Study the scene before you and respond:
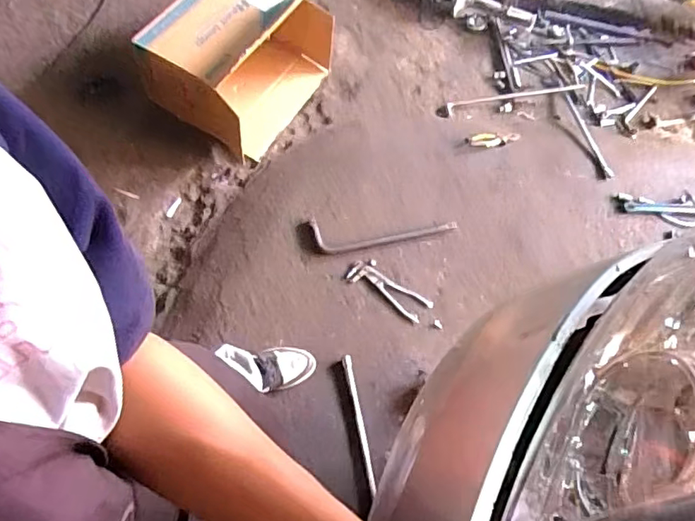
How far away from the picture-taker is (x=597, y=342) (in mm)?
498

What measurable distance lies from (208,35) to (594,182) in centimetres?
130.8

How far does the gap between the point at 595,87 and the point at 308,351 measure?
1.532 metres

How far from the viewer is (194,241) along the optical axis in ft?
5.307

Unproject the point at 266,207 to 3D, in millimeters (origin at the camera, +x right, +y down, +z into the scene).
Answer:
(-242, -159, 1636)

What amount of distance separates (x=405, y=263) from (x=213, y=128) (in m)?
0.747

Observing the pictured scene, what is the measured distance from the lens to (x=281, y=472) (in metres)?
0.337

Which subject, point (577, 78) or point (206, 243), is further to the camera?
point (577, 78)

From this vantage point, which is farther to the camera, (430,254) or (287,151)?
(287,151)

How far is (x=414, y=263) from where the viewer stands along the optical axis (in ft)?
5.207

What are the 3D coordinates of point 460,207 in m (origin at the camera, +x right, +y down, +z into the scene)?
(0.361, -0.170, 1.742)

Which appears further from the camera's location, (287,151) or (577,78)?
(577,78)

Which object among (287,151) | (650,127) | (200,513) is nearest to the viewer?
(200,513)

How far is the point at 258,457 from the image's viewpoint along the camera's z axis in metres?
0.340

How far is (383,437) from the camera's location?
1385 millimetres

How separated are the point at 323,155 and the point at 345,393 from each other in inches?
31.19

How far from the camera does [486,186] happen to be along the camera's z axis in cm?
176.3

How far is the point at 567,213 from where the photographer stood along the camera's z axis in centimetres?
173.1

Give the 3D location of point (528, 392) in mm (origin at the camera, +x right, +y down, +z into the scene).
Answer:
(170, 124, 514)

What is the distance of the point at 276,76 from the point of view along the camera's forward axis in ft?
6.524

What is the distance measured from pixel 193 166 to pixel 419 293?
2.671 ft

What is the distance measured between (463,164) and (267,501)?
160.6cm

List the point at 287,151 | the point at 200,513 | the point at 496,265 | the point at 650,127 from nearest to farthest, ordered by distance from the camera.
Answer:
the point at 200,513 < the point at 496,265 < the point at 287,151 < the point at 650,127
